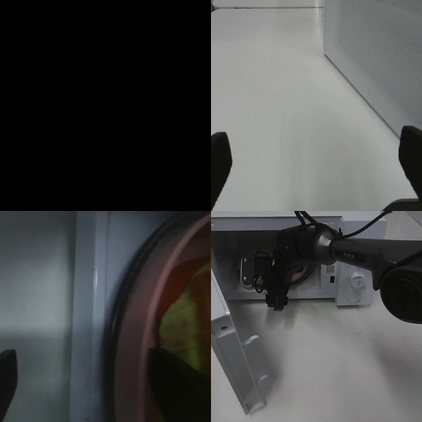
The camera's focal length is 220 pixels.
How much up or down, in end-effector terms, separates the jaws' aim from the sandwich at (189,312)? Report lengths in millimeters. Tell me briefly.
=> 24 mm up relative to the gripper axis.
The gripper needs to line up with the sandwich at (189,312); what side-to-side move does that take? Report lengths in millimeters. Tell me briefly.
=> Estimate: 62 mm to the right.
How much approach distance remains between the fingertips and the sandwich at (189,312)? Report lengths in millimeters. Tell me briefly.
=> Roughly 17 mm.
